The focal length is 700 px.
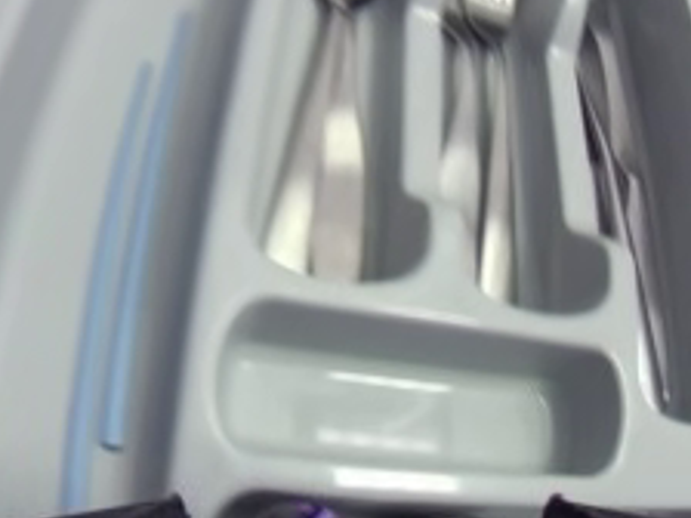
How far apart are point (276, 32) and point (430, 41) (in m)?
0.080

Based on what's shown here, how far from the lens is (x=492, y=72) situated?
305 millimetres

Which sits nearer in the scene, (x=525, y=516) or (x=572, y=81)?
(x=525, y=516)

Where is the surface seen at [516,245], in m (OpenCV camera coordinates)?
(0.066, -0.006, 0.268)

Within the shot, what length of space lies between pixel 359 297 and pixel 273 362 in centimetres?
3.7

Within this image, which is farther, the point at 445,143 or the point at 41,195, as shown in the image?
the point at 445,143

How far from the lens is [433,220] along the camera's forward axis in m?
0.210

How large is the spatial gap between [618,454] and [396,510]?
0.073 m

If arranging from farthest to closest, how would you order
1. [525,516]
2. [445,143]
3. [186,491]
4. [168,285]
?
1. [445,143]
2. [168,285]
3. [525,516]
4. [186,491]

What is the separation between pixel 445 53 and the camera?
0.988ft

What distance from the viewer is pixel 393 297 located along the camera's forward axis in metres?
0.198

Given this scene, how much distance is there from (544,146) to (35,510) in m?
0.229

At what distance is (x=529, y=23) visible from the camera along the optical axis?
301 millimetres

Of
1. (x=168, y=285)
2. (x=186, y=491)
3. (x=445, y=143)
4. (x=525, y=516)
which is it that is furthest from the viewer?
(x=445, y=143)

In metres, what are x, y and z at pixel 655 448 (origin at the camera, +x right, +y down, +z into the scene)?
(0.101, 0.060, 0.206)

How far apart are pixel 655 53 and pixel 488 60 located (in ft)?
0.276

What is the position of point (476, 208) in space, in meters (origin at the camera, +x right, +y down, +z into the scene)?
(0.051, -0.020, 0.272)

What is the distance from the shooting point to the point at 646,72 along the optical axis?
31.1 centimetres

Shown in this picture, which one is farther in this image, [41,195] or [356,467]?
[41,195]

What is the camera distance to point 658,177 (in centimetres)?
28.7

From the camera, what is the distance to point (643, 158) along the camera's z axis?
0.297m

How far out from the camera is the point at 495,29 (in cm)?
31.4

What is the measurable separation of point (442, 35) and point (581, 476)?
0.657ft
